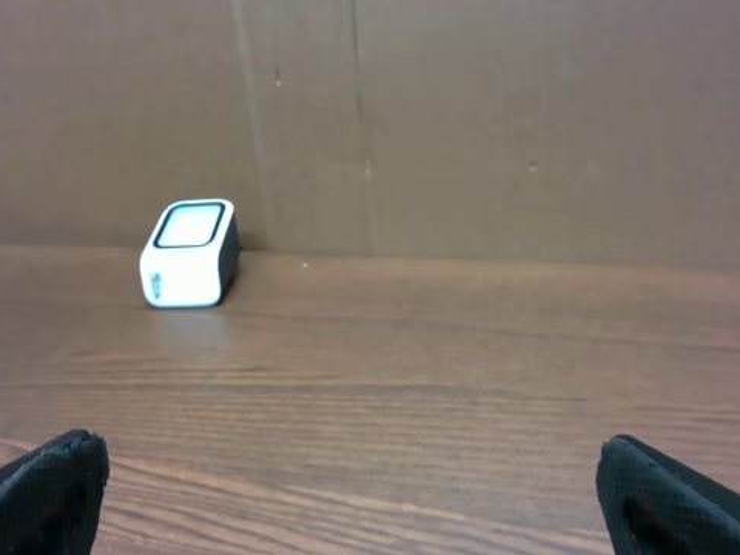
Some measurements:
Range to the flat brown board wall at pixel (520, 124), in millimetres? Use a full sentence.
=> The depth of the flat brown board wall at pixel (520, 124) is 548 millimeters.
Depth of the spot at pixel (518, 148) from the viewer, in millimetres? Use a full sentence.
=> In camera coordinates, the spot at pixel (518, 148) has a depth of 559 millimeters.
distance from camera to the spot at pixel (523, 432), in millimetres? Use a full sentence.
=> Looking through the camera, the spot at pixel (523, 432) is about 355 millimeters away.
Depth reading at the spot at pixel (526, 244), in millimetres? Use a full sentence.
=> Looking through the camera, the spot at pixel (526, 244) is about 606 millimeters away.
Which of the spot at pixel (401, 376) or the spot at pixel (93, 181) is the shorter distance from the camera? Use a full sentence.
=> The spot at pixel (401, 376) and the spot at pixel (93, 181) differ in depth, and the closer of them is the spot at pixel (401, 376).
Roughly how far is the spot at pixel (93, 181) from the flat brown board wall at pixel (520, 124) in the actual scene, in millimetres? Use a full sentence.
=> The actual distance between the spot at pixel (93, 181) and the flat brown board wall at pixel (520, 124) is close to 609 millimeters.
